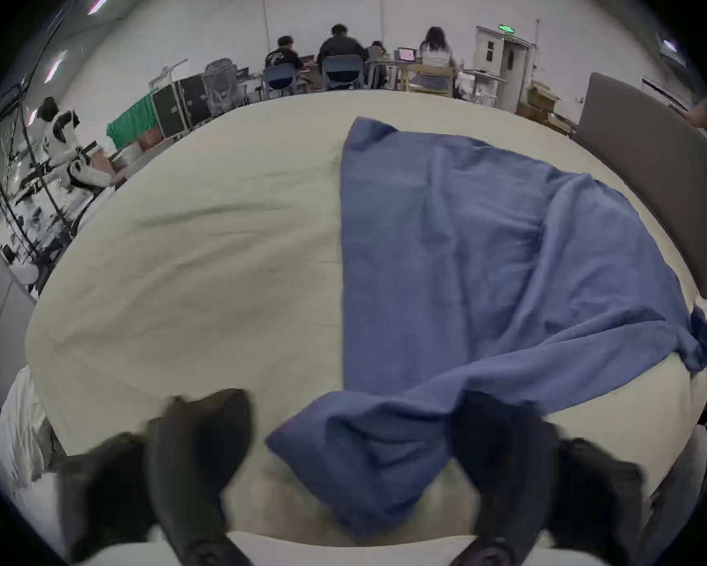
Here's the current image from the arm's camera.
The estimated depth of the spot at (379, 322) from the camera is 13.4 cm.
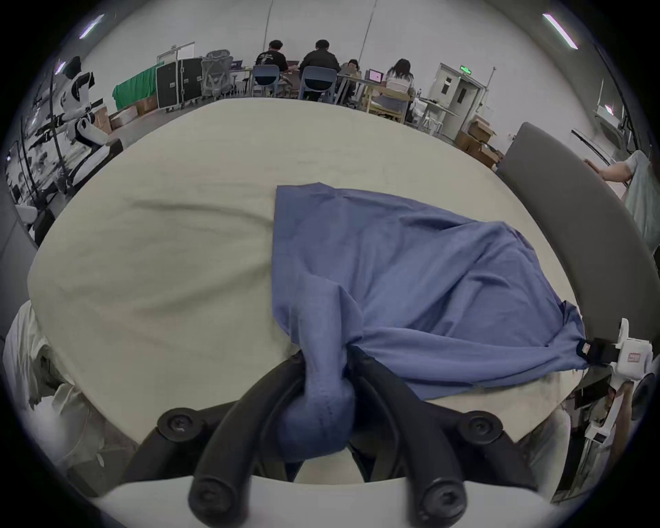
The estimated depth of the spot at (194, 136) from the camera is 43.0 cm.
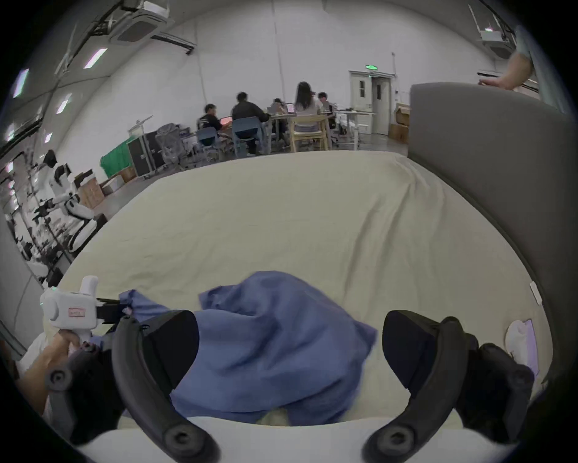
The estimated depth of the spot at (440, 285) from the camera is 25.4 cm.
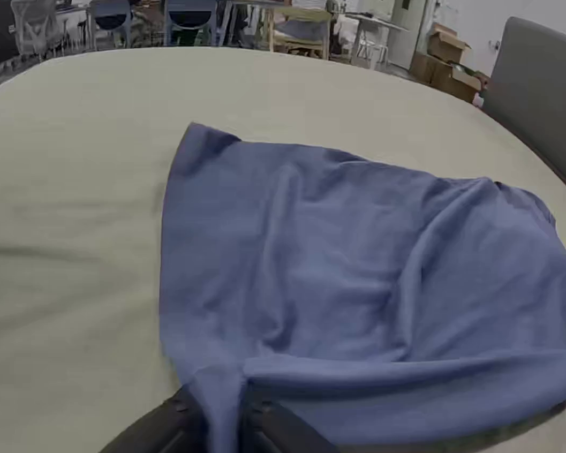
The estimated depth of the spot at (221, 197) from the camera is 31.7 cm.
